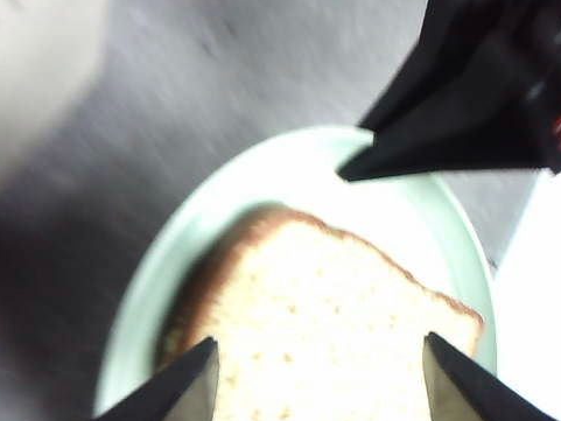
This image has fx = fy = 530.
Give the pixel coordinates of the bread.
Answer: (324,372)
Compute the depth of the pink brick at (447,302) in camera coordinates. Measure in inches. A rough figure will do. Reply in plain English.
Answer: No pink brick in view, so I can't say.
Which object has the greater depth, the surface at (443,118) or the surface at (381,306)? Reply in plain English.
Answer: The farther one is the surface at (381,306).
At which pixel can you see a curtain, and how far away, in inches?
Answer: I can't find the curtain in this picture.
